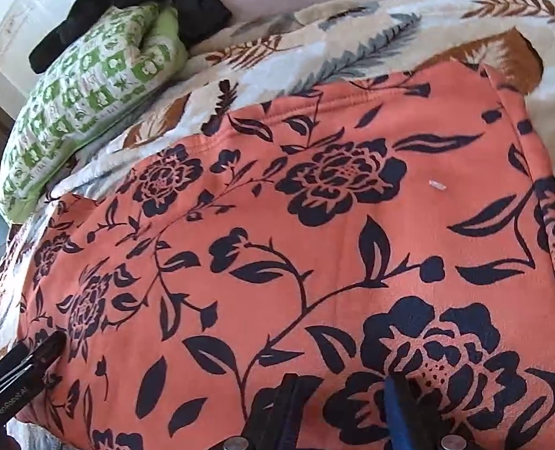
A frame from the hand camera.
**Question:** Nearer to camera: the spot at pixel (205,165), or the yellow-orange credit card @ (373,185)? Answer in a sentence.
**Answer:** No yellow-orange credit card in view, so I can't say.

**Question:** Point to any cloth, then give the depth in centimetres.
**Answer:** (335,249), 15 centimeters

